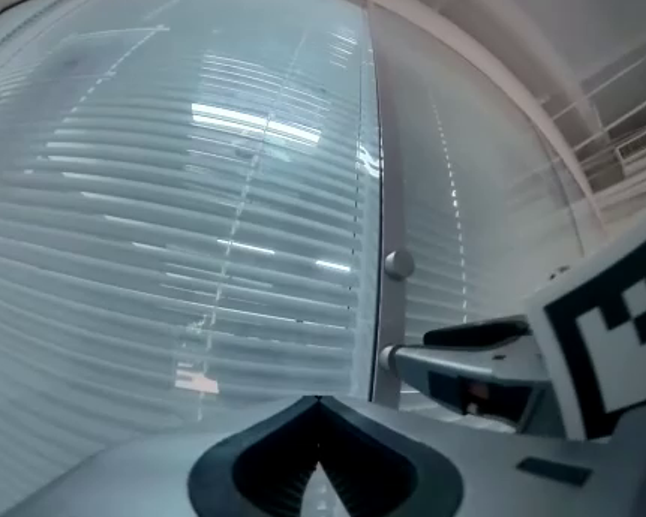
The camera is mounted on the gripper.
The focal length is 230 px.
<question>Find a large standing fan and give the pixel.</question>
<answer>Not in this picture</answer>
<question>the blinds @ column 134, row 227 further than 10 centimetres from cam</question>
<answer>Yes</answer>
<question>Give the depth of point column 188, row 203 relative to the camera. A rough figure will do. Say it as you would aloud.</question>
<answer>Twenty-one centimetres</answer>
